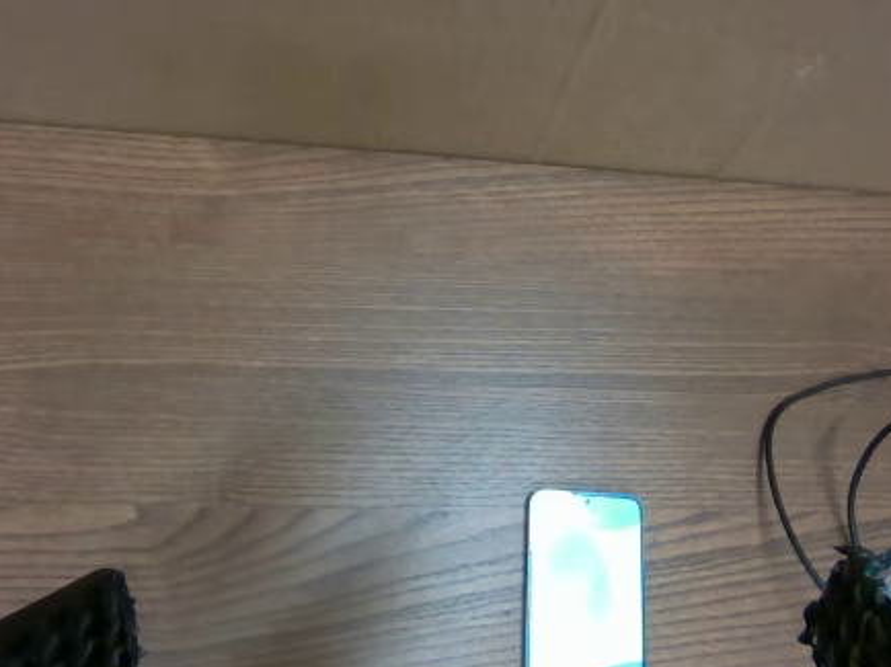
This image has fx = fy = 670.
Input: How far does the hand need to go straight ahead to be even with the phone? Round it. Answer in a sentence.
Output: For the fingertips to be even with the phone, the arm must advance 0.21 m.
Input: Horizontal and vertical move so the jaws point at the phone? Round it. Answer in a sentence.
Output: Pointing the fingers straight at the phone calls for a shift of 0.08 m right and 0.27 m down.
